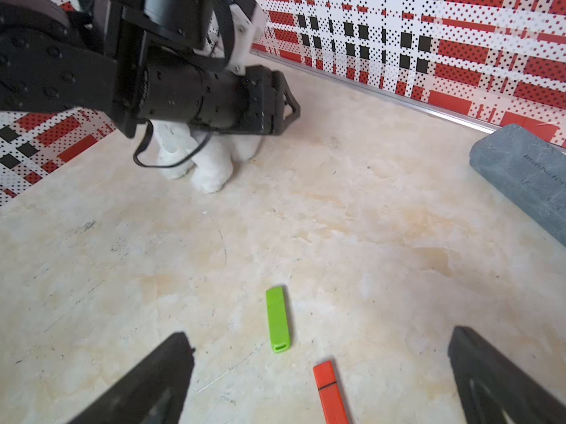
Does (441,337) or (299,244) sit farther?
(299,244)

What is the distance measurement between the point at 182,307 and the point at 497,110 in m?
0.490

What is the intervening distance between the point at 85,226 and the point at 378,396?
1.451 ft

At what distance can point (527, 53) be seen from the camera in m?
0.288

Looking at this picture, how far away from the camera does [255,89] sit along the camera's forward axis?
29.1 cm

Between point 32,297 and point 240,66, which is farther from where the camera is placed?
point 32,297

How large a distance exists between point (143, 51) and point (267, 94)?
4.66 inches

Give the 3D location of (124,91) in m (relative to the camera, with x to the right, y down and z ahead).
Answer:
(-0.118, -0.087, 0.220)

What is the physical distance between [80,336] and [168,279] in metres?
0.103

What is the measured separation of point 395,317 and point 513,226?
0.161m

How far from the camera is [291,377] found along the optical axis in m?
0.254

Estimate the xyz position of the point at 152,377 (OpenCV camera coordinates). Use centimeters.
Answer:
(-3.5, 4.3, 8.3)

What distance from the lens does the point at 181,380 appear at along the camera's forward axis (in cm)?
9.9

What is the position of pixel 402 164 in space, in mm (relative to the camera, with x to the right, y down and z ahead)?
(164, -61, 346)

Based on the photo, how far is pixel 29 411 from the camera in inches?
12.15

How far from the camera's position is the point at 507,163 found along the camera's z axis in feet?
0.876

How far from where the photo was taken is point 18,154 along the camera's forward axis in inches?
21.11

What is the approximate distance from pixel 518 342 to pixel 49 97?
0.392 m

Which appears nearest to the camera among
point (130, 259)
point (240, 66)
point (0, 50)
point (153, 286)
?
point (0, 50)

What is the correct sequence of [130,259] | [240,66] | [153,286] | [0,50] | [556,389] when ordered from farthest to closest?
[130,259] > [153,286] > [240,66] > [556,389] > [0,50]

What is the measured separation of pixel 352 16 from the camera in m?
0.430

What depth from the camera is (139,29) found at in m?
0.205

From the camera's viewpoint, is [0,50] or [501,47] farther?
[501,47]
